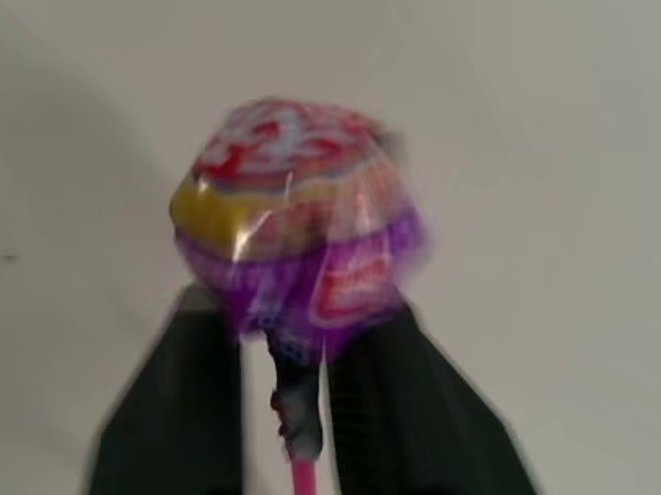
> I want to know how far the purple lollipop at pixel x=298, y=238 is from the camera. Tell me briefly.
Roughly 2.7in from the viewpoint.
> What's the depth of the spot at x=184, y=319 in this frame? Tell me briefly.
Looks like 3.0in.
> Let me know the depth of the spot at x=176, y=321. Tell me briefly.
About 3.0in from the camera.
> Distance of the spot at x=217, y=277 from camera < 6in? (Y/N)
Y
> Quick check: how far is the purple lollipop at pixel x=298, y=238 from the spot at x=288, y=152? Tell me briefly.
Looks like 0.4in.
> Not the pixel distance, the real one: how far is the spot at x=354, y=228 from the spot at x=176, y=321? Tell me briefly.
About 1.0in, straight-line.
